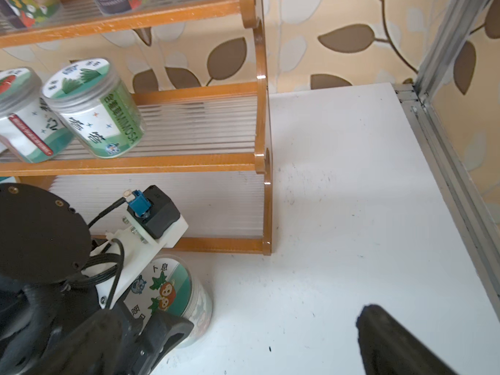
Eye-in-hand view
Prompt: how far left right up down to get on the fruit-lidded seed container located at [5, 102]
[metres] Format: JSON Count right and up as positive.
Response: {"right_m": -0.263, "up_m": 0.041}

Prompt: tcp to the fruit-lidded seed container located at [5, 102] along the approach axis, how far
[metres] Format: JSON
Response: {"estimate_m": 0.223}

